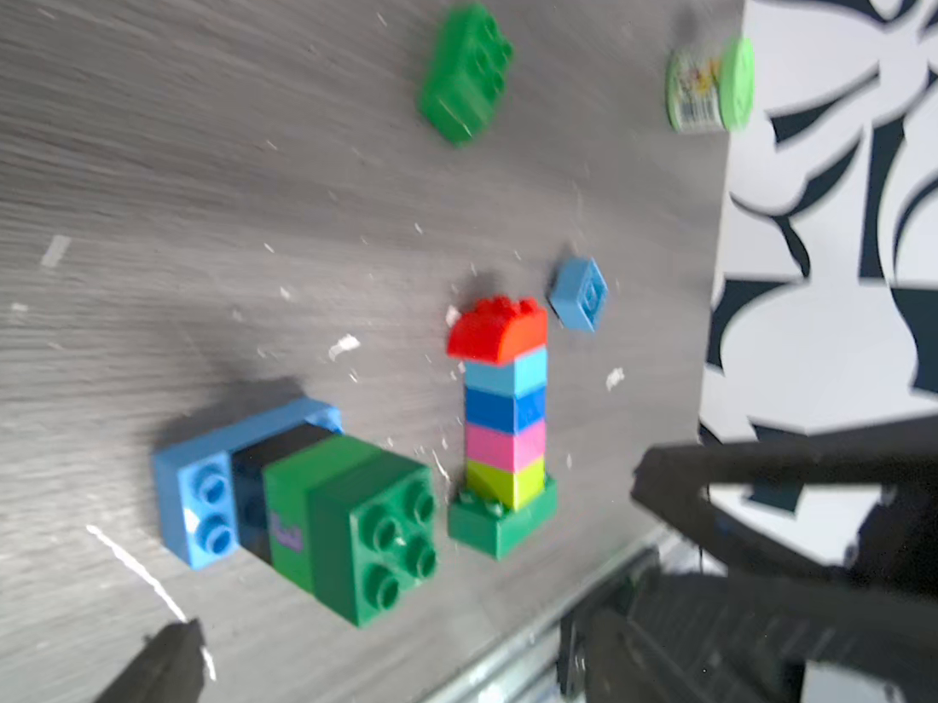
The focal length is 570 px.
Q: Is the green brick at [460, 94] over 0.84 inches wide?
A: Yes
Q: In this photo, which way must the green brick at [460, 94] travel vertically to reach the light blue brick at [512, 378]: up or down?
A: down
